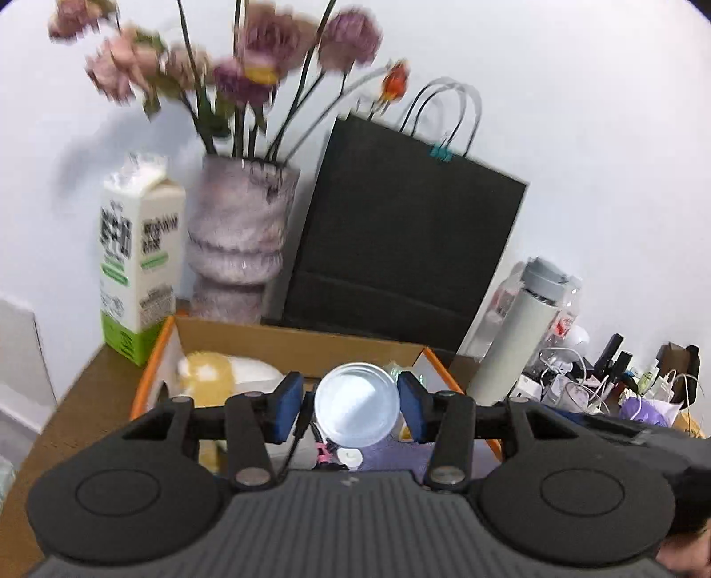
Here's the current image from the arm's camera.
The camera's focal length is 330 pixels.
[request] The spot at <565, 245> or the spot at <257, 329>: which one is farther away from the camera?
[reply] Probably the spot at <565, 245>.
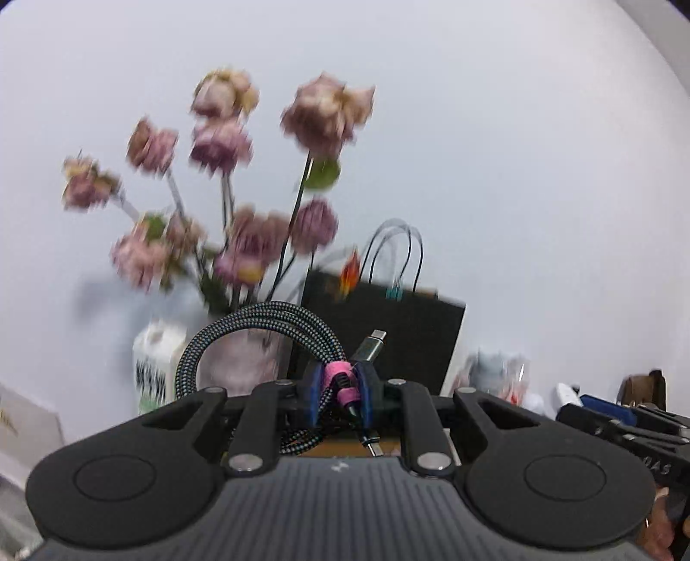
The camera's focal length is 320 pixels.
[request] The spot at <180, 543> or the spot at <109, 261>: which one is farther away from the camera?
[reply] Probably the spot at <109, 261>.
